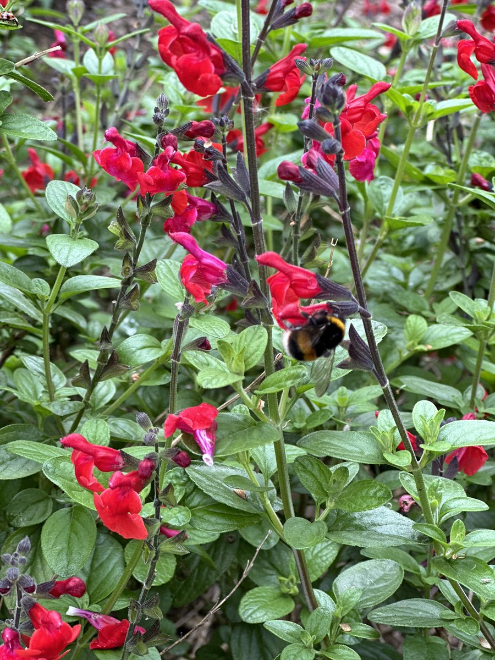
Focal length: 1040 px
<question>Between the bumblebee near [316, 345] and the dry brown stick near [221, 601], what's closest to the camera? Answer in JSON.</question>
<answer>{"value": "bumblebee"}</answer>
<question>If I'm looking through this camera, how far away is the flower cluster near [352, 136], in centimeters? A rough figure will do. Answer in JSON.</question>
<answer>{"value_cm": 29}</answer>
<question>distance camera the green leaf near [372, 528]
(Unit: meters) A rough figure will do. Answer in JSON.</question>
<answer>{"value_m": 0.29}</answer>
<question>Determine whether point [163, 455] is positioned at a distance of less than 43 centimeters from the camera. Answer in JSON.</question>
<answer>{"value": true}</answer>
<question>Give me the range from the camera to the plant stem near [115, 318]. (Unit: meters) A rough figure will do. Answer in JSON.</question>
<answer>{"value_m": 0.31}</answer>
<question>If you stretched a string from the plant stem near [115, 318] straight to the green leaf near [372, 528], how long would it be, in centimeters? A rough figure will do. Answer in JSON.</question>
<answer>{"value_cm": 10}</answer>
